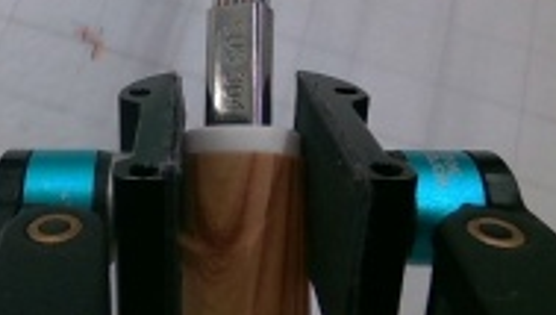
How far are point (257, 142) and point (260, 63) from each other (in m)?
0.014

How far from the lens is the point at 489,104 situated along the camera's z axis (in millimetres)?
185

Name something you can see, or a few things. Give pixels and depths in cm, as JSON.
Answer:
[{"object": "metal collar", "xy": [239, 60], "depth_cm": 9.4}]

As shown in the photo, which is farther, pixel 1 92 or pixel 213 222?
pixel 1 92

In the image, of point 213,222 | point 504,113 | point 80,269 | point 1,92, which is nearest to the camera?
point 80,269

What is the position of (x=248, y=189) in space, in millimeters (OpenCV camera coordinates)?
(-4, 4, 86)

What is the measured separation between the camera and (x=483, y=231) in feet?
0.250

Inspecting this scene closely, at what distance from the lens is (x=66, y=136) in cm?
16.2

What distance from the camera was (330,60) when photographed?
18.0cm

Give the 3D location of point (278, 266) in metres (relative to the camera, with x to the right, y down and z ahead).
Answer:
(0.000, 0.014, 0.088)

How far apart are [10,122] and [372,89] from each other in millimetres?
98

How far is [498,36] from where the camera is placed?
7.52 inches

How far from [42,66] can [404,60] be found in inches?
3.96

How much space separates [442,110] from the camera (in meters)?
0.182

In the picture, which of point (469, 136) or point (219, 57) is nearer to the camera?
point (219, 57)

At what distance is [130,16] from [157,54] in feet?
0.046

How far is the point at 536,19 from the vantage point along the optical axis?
7.67 inches

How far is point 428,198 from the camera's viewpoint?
3.12 inches
